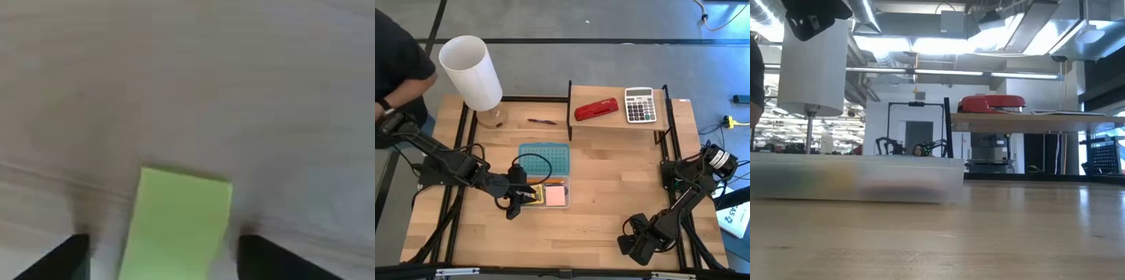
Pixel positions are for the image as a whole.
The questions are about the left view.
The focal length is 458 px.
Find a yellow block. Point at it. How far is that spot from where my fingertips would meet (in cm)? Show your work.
Where the fingertips would meet: at (168, 253), depth: about 10.9 cm
Yellow block: at (167, 258), depth: about 10.5 cm
Forward = object depth - fingertip depth = 10.5 - 10.9 = -0.4 cm
Right of the fingertips: about -0.1 cm
Down from the fingertips: about 0.0 cm
Distance = sqrt(forward^2 + right^2 + down^2) = sqrt((-0.4)^2 + (-0.1)^2 + 0.0^2) = 0.4 cm
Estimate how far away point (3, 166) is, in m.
0.098
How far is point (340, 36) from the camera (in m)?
0.080
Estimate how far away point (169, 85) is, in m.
0.087
